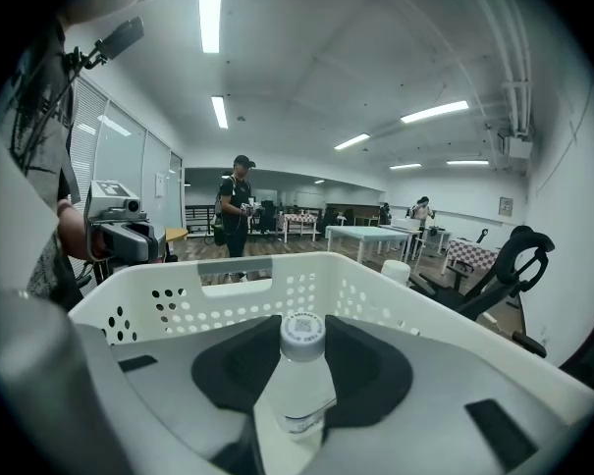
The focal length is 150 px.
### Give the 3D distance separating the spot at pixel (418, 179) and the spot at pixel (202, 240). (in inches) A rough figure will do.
316 inches.

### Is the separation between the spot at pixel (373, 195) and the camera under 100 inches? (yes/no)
No.

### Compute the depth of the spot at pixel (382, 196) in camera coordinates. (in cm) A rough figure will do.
624 centimeters.

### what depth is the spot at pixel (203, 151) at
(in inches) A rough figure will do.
149 inches.

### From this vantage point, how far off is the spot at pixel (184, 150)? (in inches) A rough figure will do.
137 inches.

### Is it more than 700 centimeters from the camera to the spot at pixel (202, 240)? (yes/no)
No.

